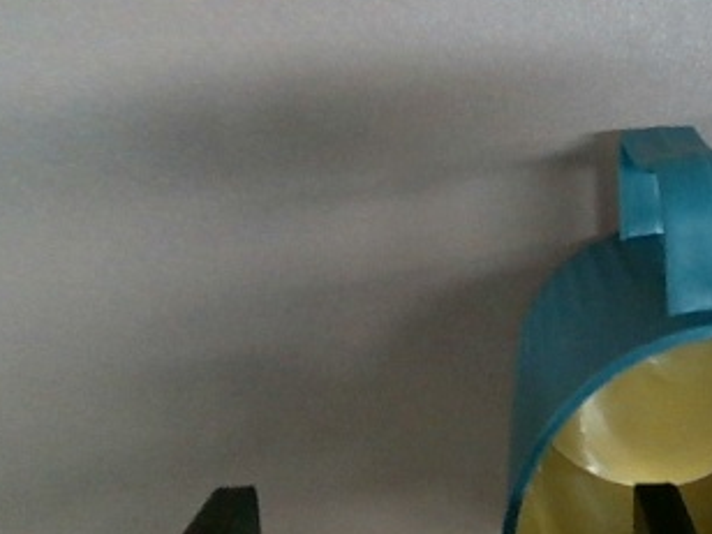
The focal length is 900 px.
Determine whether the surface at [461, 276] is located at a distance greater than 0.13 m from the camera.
yep
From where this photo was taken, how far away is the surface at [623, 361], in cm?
14.7 cm
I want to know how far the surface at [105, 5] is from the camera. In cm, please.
23.7 cm
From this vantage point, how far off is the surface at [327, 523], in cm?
26.4 cm
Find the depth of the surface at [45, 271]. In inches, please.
10.2 in
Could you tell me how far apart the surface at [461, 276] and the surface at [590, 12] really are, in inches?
3.0 in
